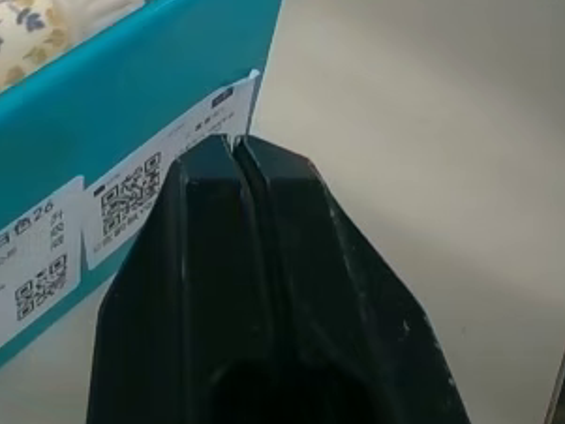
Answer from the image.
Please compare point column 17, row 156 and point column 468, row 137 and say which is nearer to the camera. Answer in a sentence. Comparing point column 17, row 156 and point column 468, row 137, the smaller distance from the camera belongs to point column 17, row 156.
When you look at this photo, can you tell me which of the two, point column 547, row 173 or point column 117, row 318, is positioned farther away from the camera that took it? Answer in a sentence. Of the two, point column 547, row 173 and point column 117, row 318, the farther is point column 547, row 173.
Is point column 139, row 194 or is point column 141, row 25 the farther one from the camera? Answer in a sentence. Of point column 139, row 194 and point column 141, row 25, the more remote from the camera is point column 139, row 194.
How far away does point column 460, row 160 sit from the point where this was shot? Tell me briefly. The camera is separated from point column 460, row 160 by 242mm.
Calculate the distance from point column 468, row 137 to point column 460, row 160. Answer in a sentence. Measured point to point, point column 468, row 137 and point column 460, row 160 are 10mm apart.
